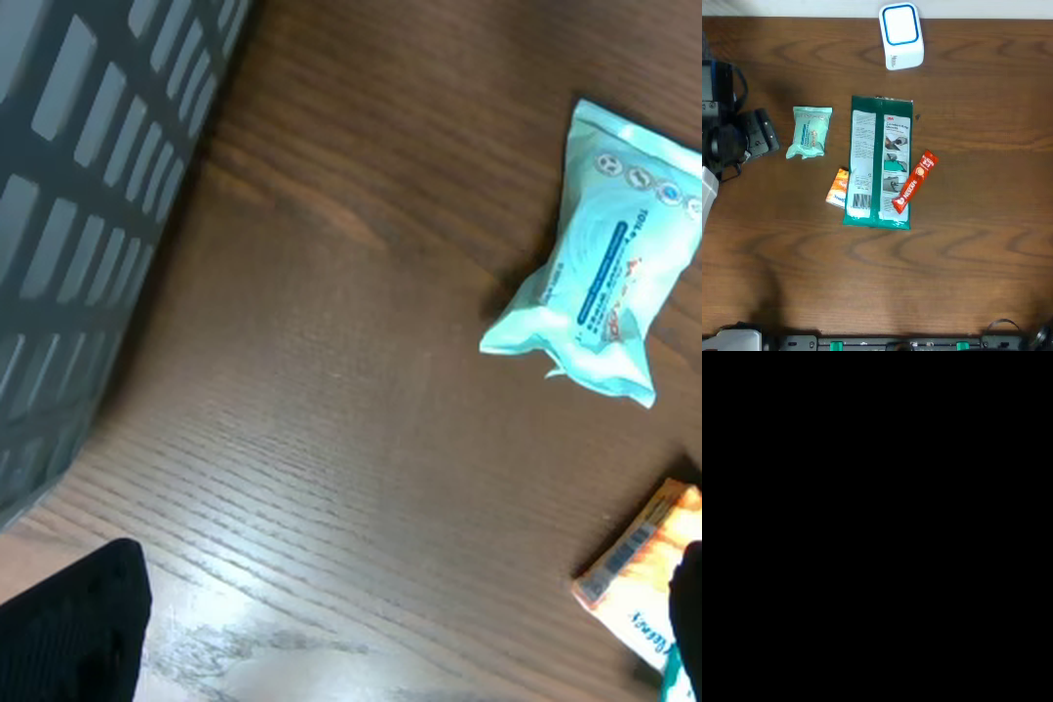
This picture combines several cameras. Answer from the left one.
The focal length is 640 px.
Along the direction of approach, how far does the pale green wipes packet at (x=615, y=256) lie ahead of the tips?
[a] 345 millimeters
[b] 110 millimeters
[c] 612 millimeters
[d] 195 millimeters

d

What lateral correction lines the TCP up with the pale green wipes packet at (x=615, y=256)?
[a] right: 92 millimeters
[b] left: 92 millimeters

a

